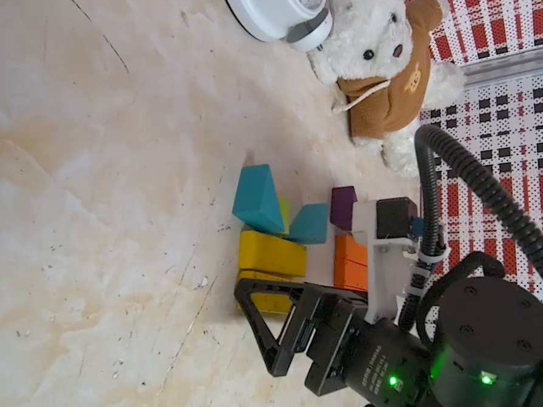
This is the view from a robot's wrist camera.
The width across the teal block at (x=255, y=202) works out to 3.8 cm.
